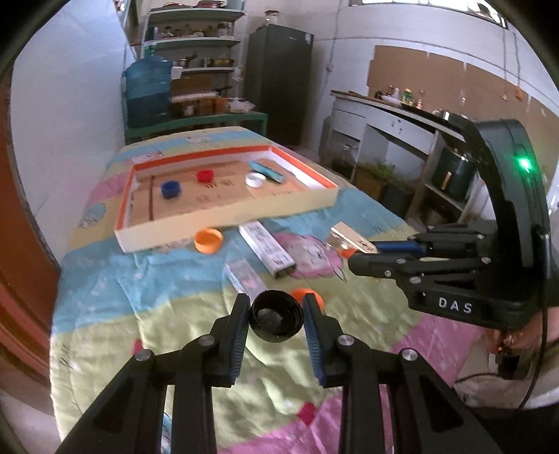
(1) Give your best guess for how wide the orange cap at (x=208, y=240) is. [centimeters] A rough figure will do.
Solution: ~3 cm.
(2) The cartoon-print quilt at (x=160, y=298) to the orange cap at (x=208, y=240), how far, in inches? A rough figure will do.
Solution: ~3 in.
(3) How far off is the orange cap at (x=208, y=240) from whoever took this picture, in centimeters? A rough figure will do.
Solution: ~22 cm.
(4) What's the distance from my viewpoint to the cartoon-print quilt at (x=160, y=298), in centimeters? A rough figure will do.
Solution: ~16 cm.
